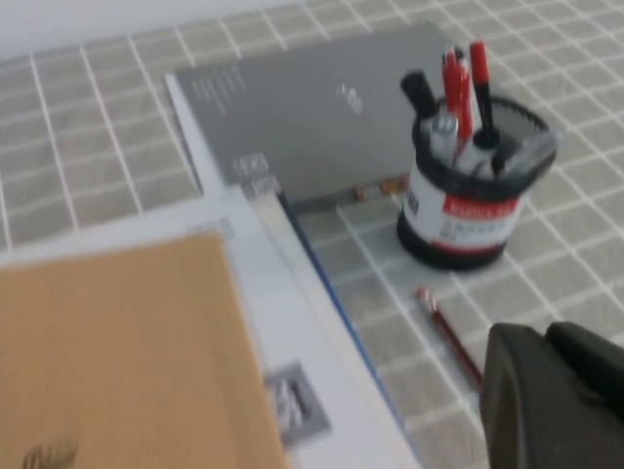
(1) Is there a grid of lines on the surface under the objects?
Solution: Yes, there is.
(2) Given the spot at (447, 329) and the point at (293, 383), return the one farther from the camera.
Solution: The spot at (447, 329)
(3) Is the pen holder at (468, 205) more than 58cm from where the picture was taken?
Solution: Nope
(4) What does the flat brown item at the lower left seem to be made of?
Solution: Cardboard or brown paper
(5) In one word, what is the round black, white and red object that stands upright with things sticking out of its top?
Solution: Cup
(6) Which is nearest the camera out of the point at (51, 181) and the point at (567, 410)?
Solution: The point at (567, 410)
